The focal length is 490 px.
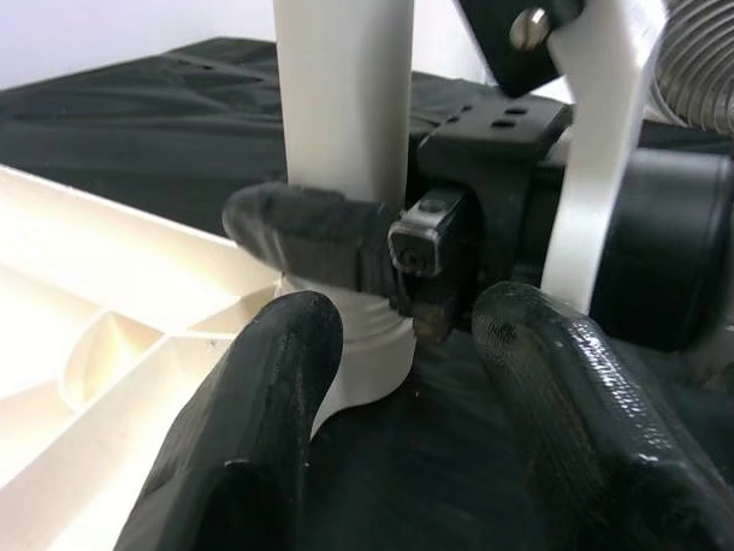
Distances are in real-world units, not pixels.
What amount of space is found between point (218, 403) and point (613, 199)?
0.078 m

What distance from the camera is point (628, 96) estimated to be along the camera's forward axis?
0.275ft

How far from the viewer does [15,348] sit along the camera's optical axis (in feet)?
0.610

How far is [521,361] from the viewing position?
0.078m

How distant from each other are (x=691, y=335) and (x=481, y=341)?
48 millimetres

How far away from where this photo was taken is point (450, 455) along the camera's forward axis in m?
0.170

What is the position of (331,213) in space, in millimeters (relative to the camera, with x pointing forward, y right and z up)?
(122, -9, 16)

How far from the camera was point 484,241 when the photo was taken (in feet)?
0.376

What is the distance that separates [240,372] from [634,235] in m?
0.083

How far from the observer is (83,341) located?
171 mm

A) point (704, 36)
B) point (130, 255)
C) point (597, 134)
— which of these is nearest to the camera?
point (597, 134)

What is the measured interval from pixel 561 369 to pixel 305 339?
0.127 ft

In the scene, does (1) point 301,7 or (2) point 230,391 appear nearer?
(2) point 230,391

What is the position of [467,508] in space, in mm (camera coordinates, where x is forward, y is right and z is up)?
(155, 32, -75)

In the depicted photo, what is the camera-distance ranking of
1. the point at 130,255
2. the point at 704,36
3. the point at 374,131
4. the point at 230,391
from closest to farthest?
the point at 230,391 < the point at 374,131 < the point at 130,255 < the point at 704,36

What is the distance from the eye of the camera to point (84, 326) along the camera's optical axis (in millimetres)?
177

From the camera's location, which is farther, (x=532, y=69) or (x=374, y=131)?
(x=374, y=131)

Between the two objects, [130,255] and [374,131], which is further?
[130,255]

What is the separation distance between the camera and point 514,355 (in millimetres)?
82

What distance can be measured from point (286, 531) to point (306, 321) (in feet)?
0.110

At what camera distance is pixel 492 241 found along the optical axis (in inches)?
4.42

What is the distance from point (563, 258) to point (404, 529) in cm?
10.1

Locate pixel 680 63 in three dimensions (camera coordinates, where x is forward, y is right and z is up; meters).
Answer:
(0.499, 0.321, 0.218)
